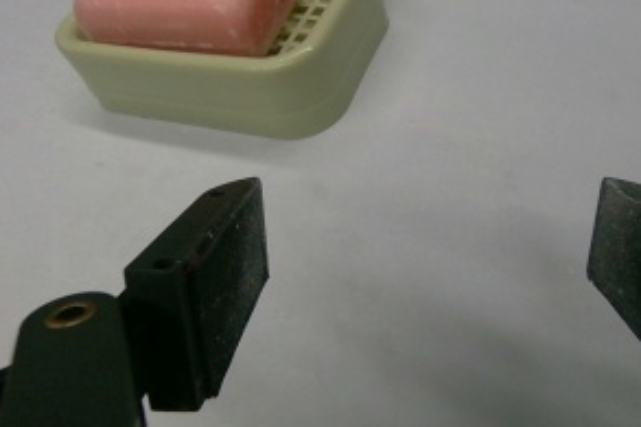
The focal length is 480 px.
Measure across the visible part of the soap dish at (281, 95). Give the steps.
Actual size ≈ 12.5 cm
Edge pixels: (104, 105), (383, 7)
Apparent size = √((383 − 104)² + (105 − 7)²) = 296 px
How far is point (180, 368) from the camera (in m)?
0.067
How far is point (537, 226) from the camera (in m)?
0.144
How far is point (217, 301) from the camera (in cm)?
7.5
